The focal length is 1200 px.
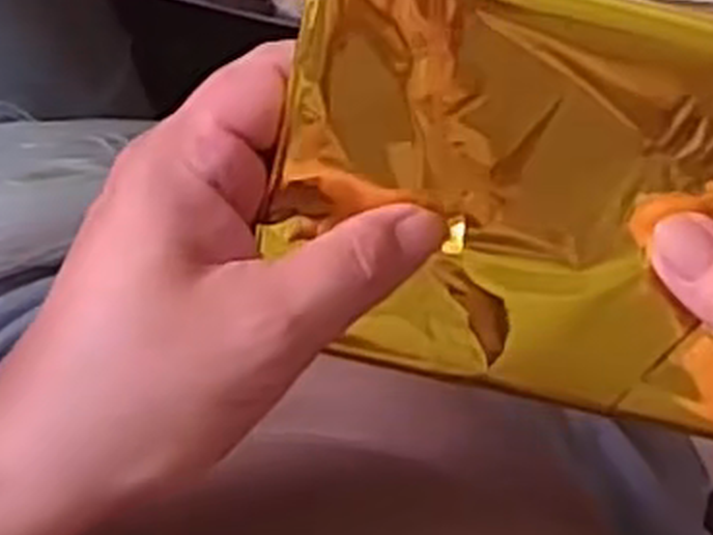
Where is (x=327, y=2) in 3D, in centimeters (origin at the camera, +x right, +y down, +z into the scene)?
(-0.7, -6.2, 27.8)

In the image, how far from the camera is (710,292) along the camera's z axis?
0.301 metres

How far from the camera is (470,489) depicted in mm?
405

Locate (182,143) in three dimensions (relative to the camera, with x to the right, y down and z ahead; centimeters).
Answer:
(-4.1, -2.9, 27.9)

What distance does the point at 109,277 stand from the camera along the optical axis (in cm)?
27.0

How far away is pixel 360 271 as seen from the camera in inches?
11.06

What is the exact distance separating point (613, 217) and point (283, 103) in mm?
90

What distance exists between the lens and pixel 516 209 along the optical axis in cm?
30.8

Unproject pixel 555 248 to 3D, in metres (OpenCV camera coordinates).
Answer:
(0.051, -0.005, 0.312)

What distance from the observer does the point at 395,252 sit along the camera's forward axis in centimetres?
29.3

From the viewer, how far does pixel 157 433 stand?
0.862 ft

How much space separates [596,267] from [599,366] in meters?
0.026

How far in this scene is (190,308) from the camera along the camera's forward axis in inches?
10.49

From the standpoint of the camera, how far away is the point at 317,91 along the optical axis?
28.8 centimetres

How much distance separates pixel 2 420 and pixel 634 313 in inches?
6.36
